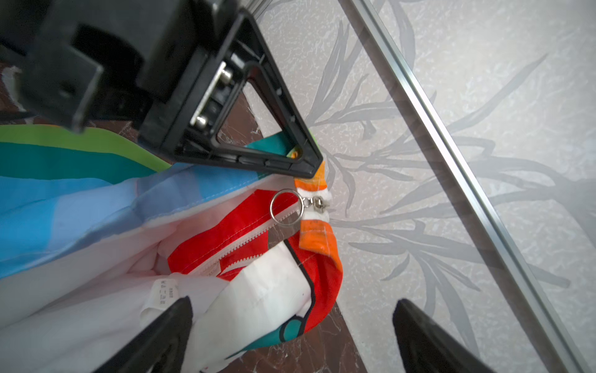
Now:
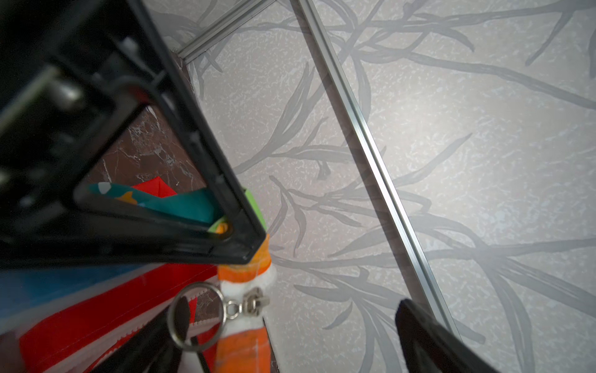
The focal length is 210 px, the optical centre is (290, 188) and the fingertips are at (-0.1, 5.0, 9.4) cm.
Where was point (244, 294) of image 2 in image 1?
[312, 197]
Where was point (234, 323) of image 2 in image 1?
[308, 213]
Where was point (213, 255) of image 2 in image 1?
[291, 169]
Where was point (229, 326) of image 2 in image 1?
[305, 214]
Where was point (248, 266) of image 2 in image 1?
[312, 181]
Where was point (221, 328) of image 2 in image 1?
[301, 216]
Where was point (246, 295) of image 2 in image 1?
[314, 197]
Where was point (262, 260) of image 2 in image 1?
[321, 179]
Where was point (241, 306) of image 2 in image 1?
[312, 201]
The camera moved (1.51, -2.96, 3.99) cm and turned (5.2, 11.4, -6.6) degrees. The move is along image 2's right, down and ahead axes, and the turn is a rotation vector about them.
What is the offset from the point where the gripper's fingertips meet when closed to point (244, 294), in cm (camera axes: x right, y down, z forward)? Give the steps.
Match in image 1: (312, 197)
Lens distortion: small, but non-square pixels can throw off triangulation
Depth ~ 8.3 cm
Right of the camera ~ -1.8 cm
Down from the camera ~ 3.9 cm
From the fingertips = (right, down, depth) - fingertips = (-1.8, 3.9, 8.3) - (-0.1, 5.0, 9.4) = (-1.7, -1.1, -1.1) cm
Would closing now pinch that exact spot? maybe
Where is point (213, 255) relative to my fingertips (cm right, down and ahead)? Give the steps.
Match in image 1: (291, 169)
Lens distortion: small, but non-square pixels can throw off triangulation
Depth ~ 7.6 cm
Right of the camera = (x - centre x) * depth / focal length = (213 - 290) * 7.6 / 210 = -2.8 cm
Down from the camera = (y - centre y) * depth / focal length = (255 - 188) * 7.6 / 210 = 2.4 cm
From the fingertips = (right, down, depth) - fingertips = (-2.8, 2.4, 7.6) - (-0.1, 5.0, 9.4) = (-2.7, -2.6, -1.8) cm
Would closing now pinch that exact spot? no
